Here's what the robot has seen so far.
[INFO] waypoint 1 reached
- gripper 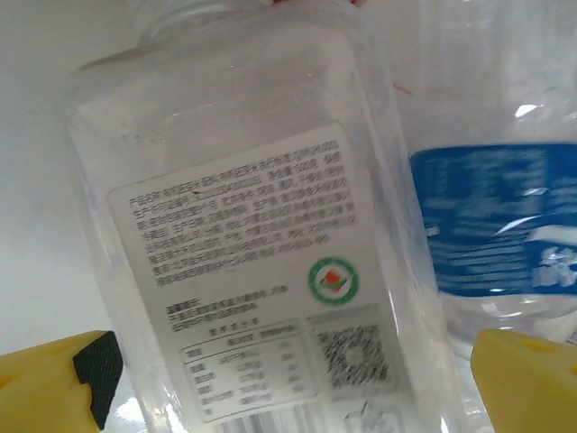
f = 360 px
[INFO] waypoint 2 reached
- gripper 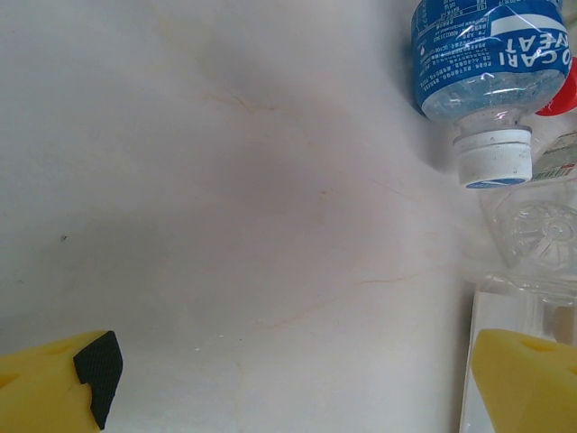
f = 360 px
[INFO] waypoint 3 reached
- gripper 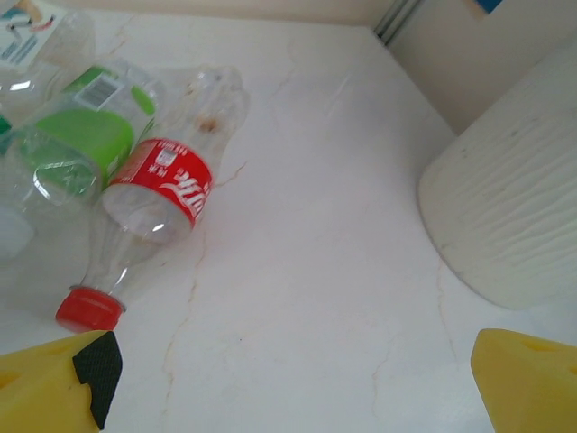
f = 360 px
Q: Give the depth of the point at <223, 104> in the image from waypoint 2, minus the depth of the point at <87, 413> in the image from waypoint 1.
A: 6 cm
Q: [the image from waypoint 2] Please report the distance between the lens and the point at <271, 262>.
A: About 14 cm
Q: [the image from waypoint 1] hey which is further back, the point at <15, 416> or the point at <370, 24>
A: The point at <370, 24>
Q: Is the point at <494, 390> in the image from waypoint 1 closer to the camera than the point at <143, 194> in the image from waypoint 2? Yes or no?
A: Yes
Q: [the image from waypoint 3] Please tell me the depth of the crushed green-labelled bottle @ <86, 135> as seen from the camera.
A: About 22 cm
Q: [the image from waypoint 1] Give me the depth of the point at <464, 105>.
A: About 16 cm
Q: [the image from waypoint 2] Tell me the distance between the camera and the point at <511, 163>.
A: About 15 cm
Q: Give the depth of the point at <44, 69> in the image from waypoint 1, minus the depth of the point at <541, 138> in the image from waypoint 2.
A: -11 cm
